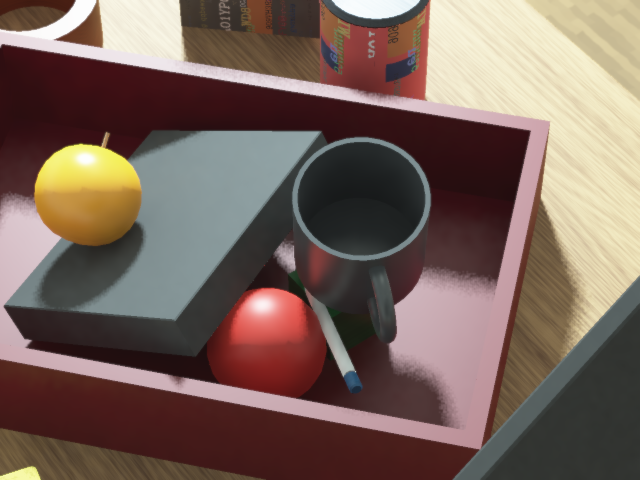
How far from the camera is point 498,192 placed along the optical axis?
132.5 centimetres

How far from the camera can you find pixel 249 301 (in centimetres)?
118.6

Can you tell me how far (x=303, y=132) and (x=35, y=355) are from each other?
0.745 feet

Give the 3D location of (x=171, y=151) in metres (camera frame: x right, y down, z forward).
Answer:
(-0.098, -0.058, 1.302)

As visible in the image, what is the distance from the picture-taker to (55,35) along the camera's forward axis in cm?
136.8

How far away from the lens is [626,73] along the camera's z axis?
268.0 cm

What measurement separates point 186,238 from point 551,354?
0.798 ft

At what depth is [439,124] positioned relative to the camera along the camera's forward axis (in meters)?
1.287

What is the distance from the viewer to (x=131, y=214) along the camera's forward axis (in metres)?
1.218

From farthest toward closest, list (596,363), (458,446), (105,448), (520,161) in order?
(520,161) → (105,448) → (458,446) → (596,363)

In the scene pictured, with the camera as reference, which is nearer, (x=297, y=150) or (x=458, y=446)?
(x=458, y=446)

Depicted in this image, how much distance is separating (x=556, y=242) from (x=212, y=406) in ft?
0.952

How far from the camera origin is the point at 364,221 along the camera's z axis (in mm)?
1231

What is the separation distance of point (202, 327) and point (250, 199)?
95 millimetres

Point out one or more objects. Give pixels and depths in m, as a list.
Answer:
- box (172, 245): 1.210 m

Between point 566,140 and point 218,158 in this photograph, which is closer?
point 218,158

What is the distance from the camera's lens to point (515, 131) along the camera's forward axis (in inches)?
50.24

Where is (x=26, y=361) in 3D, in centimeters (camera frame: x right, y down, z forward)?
(-17.2, 7.1, 115.6)
